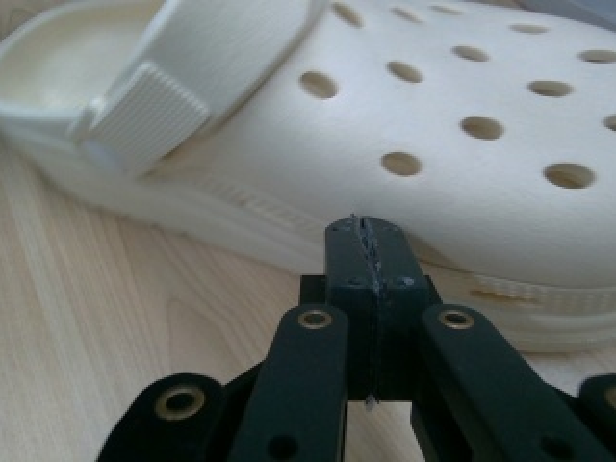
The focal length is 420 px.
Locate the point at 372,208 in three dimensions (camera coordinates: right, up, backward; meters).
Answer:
(0.016, 0.005, -0.102)

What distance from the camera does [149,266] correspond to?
0.175 metres

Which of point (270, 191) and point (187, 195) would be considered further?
point (187, 195)

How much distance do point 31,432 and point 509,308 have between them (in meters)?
0.164

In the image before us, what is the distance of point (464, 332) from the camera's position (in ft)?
0.222

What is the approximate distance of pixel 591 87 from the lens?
0.100 meters

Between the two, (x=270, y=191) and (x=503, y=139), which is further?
(x=270, y=191)

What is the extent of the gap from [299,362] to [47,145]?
159 mm

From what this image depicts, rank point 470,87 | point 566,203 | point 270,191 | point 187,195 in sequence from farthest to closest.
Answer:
point 187,195
point 270,191
point 470,87
point 566,203

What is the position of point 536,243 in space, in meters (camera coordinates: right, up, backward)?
(0.058, -0.003, -0.103)

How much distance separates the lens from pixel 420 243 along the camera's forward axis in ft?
0.321

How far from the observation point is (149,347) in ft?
0.517

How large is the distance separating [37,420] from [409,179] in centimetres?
15.5

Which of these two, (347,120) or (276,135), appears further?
(276,135)

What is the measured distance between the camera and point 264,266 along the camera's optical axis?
164 mm

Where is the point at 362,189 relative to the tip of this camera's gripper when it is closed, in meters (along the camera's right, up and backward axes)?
(-0.001, 0.016, 0.011)

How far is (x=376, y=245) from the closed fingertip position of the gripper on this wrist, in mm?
24

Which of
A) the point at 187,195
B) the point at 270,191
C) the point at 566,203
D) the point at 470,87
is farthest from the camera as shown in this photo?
the point at 187,195

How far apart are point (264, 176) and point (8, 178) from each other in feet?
0.531

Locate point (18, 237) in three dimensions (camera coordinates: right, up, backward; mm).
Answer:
(-133, -3, -197)

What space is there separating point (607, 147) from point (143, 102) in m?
0.113

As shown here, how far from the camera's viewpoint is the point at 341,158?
0.328 ft

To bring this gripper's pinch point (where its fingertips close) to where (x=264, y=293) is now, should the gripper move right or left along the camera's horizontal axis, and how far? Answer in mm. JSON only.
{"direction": "left", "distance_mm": 30}

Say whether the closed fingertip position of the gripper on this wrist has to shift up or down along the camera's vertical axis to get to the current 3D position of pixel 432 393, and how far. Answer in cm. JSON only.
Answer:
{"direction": "down", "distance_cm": 2.1}

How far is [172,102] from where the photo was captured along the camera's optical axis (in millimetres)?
112

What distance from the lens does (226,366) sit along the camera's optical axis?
0.148 m
